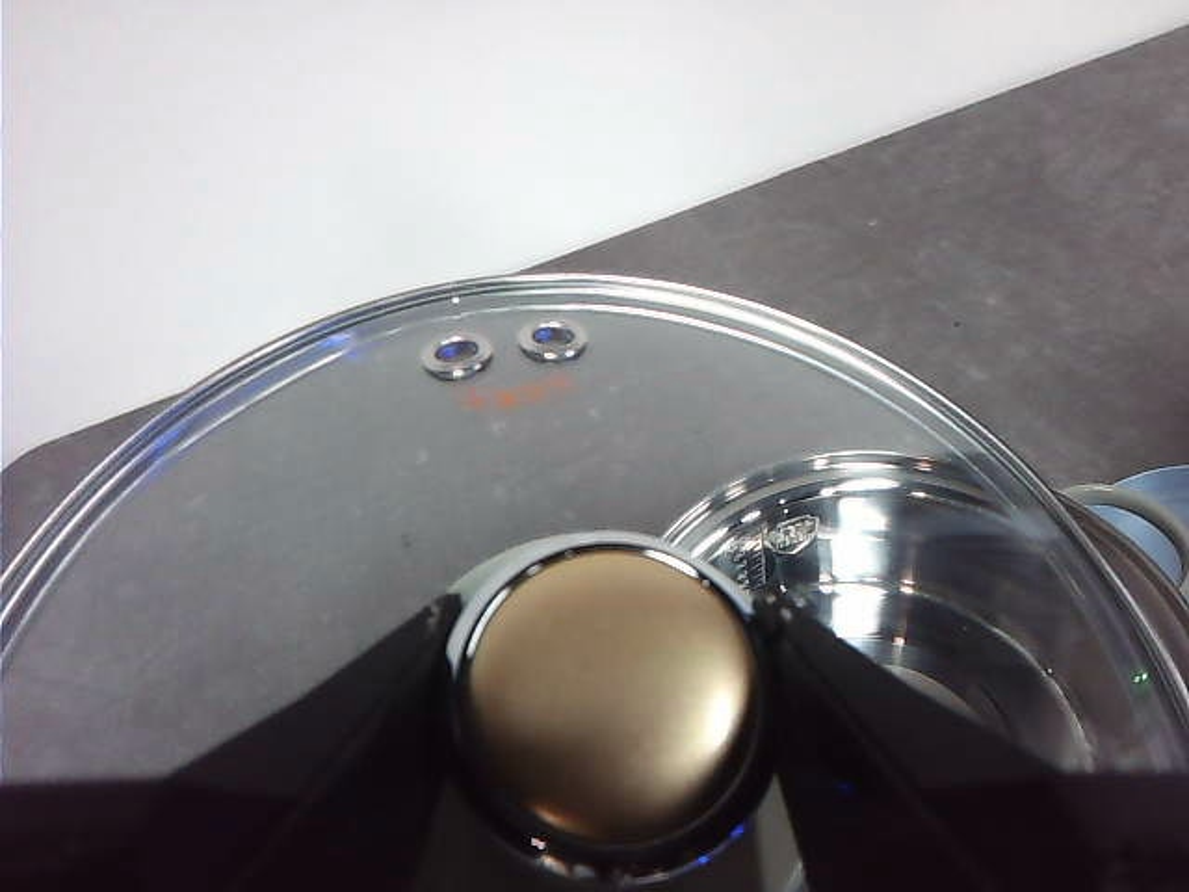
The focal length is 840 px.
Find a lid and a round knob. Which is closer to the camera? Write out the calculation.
Lid: pixel (435, 428), depth ≈ 20.1 cm
Round knob: pixel (608, 695), depth ≈ 10.6 cm
Compare the depths: 10.6 < 20.1
Closer: round knob
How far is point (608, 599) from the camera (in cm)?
11.3
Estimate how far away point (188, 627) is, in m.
0.180
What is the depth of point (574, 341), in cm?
21.2
